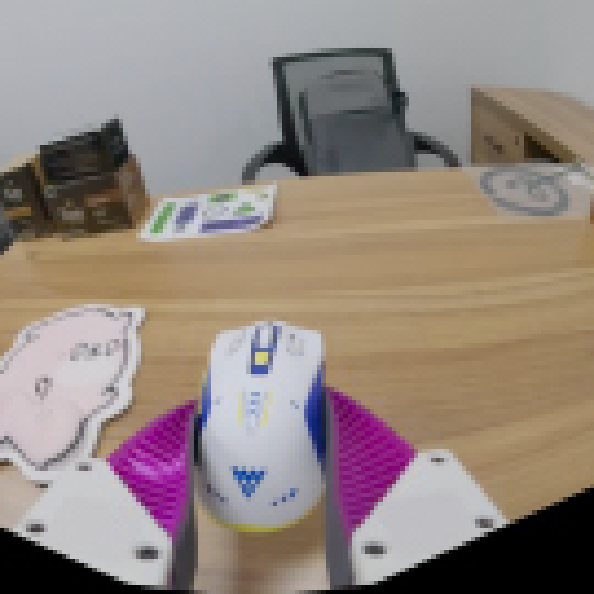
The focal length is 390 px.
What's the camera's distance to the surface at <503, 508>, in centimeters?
About 19.9 cm
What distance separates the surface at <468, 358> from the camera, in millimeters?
About 305 mm
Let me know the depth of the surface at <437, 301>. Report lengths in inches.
About 14.3 in
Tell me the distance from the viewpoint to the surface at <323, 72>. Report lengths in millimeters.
About 1130 mm
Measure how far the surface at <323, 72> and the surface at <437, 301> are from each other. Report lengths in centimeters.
About 107.0 cm
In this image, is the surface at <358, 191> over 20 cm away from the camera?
Yes
